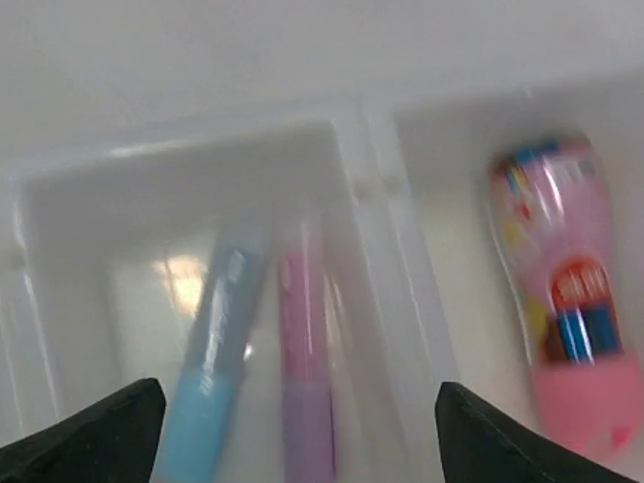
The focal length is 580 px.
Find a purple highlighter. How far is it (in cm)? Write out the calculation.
Position in the image: (308, 376)
Edge pixels: (281, 361), (327, 359)
Apparent size = sqrt((327 - 281)^2 + (361 - 359)^2) = 46 px
True size ≈ 1.9 cm
Depth = focal length * true size / apparent size = 580 * 1.9 / 46 = 24.0 cm
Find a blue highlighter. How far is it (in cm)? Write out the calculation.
Position in the image: (211, 366)
Edge pixels: (184, 481), (242, 248)
Apparent size = sqrt((242 - 184)^2 + (481 - 248)^2) = 240 px
True size ≈ 9.7 cm
Depth = focal length * true size / apparent size = 580 * 9.7 / 240 = 23.4 cm
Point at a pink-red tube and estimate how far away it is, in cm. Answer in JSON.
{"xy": [564, 325], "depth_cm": 22.5}
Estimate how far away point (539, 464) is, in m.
0.089
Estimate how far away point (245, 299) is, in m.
0.238
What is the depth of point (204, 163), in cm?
18.7
